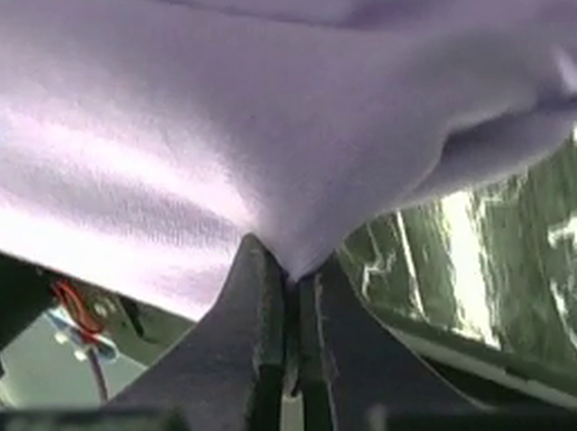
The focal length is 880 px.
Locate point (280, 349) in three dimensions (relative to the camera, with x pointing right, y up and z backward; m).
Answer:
(-0.001, -0.015, -0.100)

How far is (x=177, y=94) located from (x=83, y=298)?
46.6cm

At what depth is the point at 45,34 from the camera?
0.190 metres

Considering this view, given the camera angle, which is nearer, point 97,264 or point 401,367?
point 401,367

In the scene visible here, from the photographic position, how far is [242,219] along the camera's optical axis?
0.151 metres

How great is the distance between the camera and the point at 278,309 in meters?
0.109

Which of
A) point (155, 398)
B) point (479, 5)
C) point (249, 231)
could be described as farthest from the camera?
point (479, 5)

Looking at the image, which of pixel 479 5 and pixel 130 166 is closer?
pixel 130 166

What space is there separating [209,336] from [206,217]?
0.062 meters

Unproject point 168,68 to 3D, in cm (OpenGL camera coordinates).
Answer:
(-2.4, 3.0, -17.6)

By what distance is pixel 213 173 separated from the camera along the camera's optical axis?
0.519 ft

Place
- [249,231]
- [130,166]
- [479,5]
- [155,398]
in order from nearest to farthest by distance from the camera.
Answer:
1. [155,398]
2. [249,231]
3. [130,166]
4. [479,5]

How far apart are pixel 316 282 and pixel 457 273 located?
235 mm

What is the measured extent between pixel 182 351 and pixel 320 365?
0.050 feet

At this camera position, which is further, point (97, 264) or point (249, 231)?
point (97, 264)

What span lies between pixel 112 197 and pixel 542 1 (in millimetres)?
118

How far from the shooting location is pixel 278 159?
154 millimetres

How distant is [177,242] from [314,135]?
33 millimetres

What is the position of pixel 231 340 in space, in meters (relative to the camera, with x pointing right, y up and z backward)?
(-0.006, -0.013, -0.097)

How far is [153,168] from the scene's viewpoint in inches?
6.61

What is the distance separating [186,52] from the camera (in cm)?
18.0

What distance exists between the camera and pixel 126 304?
1.900 ft

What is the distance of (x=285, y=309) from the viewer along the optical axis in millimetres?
111
